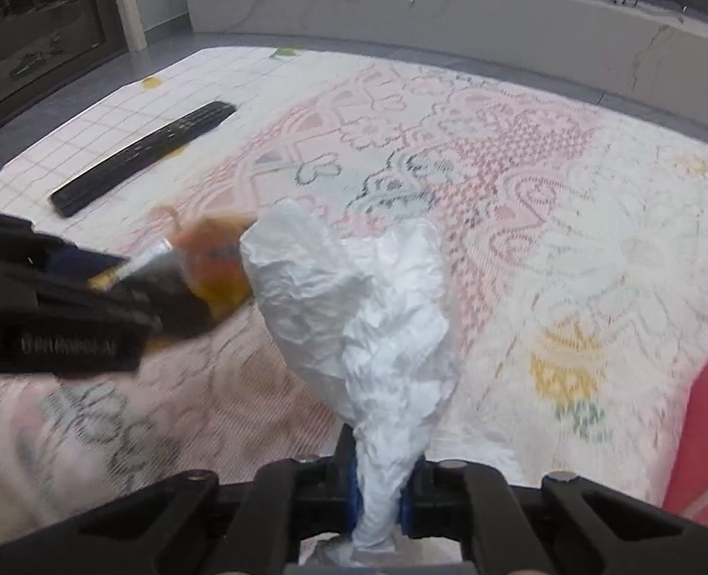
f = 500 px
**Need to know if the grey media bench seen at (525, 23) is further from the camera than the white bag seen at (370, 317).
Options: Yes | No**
Yes

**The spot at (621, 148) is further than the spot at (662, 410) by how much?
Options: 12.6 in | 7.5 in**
7.5 in

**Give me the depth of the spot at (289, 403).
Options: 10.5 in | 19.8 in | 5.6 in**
10.5 in

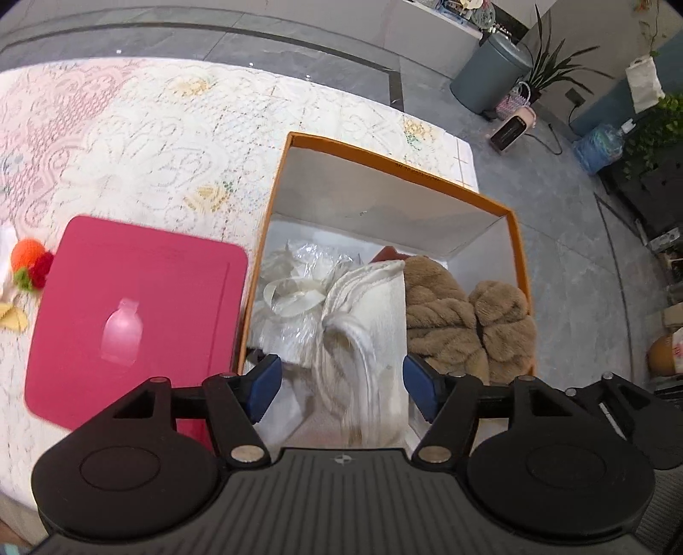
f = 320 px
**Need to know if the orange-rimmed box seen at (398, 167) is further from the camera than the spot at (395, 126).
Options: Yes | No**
No

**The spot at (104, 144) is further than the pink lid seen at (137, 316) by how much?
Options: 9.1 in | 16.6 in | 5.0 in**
5.0 in

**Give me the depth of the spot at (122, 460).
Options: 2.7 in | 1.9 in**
1.9 in

